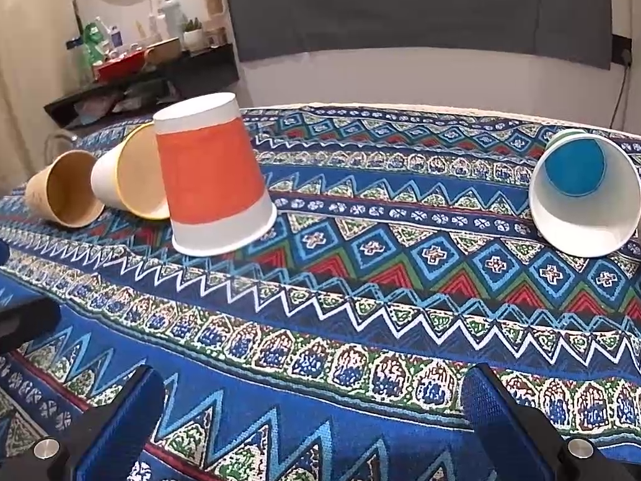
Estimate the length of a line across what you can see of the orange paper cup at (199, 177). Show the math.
Real size ≈ 6.0 cm
Endpoints: (164, 186), (257, 163)
Apparent size = √((257 - 164)² + (186 - 163)²) = 96 px
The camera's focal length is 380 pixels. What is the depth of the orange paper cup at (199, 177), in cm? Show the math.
Depth = focal length × real size / apparent size = 380 × 6.0 / 96 = 23.8 cm
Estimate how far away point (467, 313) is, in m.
0.17
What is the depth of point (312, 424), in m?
0.14
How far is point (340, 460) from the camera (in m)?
0.13
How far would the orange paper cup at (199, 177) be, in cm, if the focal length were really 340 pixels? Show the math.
Depth = focal length × real size / apparent size = 340 × 6.0 / 96 = 21.2 cm
